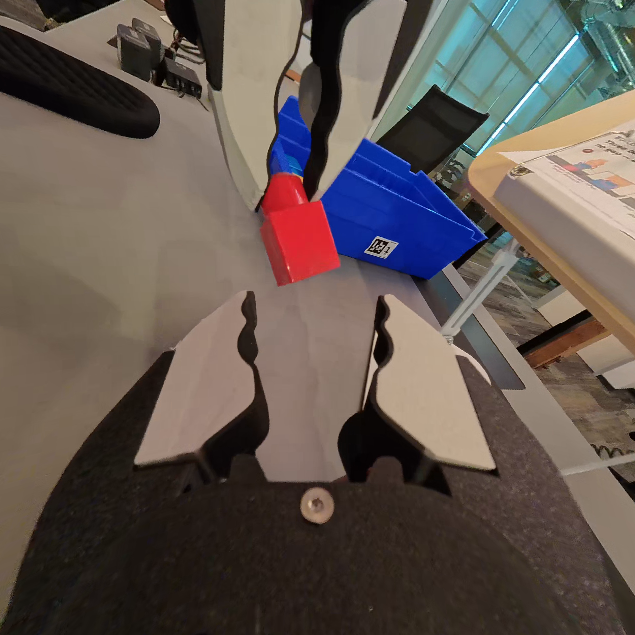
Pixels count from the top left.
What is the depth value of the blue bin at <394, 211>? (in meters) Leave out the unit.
0.32
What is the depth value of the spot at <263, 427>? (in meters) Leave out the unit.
0.08
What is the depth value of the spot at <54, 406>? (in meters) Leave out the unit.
0.13
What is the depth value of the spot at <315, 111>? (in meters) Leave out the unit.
0.15
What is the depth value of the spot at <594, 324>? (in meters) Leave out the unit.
1.96
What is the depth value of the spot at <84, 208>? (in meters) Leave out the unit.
0.22
